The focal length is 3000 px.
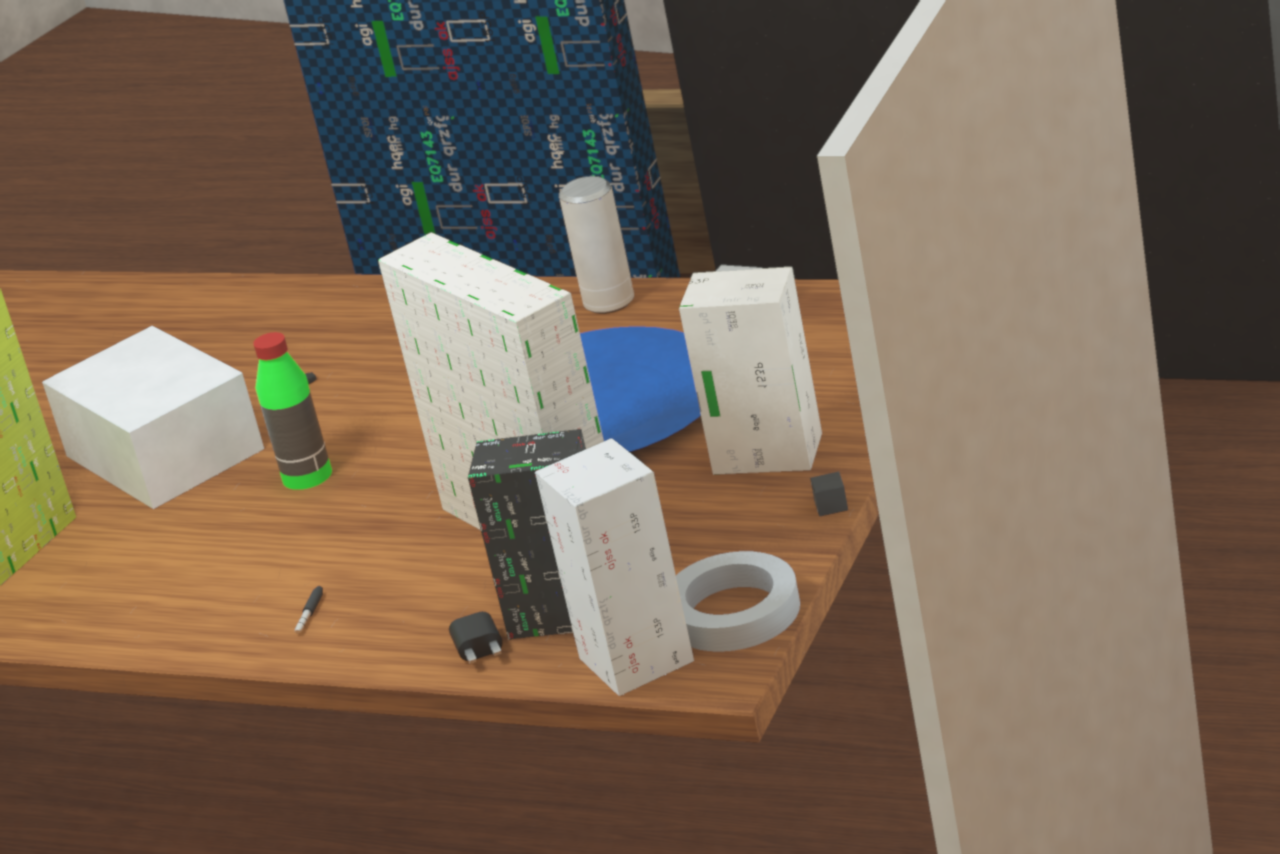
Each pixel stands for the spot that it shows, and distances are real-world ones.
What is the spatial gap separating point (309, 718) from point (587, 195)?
108.4 cm

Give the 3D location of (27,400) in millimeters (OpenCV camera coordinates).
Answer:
(-576, -25, 2817)

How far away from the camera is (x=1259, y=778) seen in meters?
3.358

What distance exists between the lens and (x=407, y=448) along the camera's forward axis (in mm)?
2892

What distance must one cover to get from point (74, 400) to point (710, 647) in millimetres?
768

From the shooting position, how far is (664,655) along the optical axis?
2.474m

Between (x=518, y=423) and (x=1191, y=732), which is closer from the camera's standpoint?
(x=518, y=423)

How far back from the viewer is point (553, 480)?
7.925 ft

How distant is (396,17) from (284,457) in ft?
4.754

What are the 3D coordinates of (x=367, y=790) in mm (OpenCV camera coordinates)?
(-332, 444, 3655)

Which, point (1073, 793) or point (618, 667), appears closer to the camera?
point (618, 667)

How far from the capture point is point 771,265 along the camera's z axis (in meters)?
4.265

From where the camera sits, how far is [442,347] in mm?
2627

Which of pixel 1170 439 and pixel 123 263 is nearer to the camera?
pixel 1170 439

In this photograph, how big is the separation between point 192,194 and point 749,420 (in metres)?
2.770

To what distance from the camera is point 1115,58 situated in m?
2.773

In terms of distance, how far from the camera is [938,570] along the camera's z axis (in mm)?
2320
